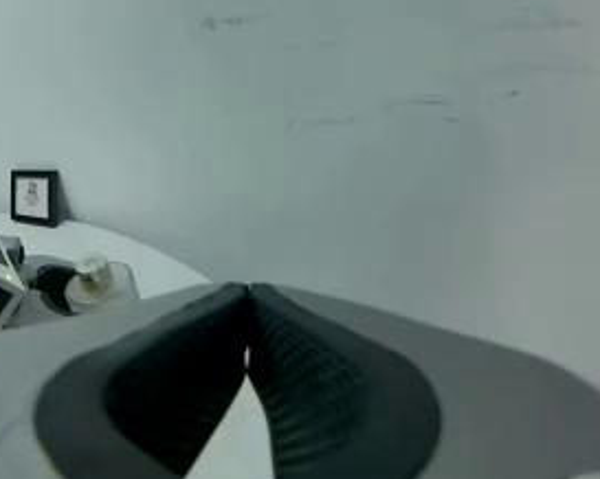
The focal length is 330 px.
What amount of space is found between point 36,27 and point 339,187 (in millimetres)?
592

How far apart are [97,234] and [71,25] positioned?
0.374 m

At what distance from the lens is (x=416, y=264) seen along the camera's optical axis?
0.514 meters

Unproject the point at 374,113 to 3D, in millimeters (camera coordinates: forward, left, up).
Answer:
(399, -99, 155)

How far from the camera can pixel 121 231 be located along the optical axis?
580 millimetres

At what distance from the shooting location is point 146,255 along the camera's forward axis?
0.494 meters

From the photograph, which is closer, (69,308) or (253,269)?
(69,308)

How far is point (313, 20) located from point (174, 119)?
0.814 ft

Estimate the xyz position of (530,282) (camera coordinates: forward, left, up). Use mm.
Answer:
(509, -364, -88)

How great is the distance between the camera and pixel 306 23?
1.135ft

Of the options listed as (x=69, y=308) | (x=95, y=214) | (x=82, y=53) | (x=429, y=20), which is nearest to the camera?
(x=69, y=308)

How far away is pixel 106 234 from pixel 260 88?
1.255 ft

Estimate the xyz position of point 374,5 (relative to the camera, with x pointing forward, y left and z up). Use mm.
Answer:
(325, -100, 268)

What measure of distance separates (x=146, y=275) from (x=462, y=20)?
1.766 feet

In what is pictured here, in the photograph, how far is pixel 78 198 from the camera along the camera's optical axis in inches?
22.22

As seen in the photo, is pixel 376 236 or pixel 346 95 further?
pixel 376 236

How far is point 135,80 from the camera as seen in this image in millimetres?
416

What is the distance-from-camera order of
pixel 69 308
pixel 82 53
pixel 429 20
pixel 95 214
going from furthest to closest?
pixel 95 214, pixel 82 53, pixel 429 20, pixel 69 308

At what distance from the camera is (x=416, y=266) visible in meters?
0.517

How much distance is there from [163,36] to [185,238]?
1.093 ft

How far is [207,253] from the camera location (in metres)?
0.564

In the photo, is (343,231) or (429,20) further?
(343,231)

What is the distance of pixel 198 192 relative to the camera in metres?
0.503
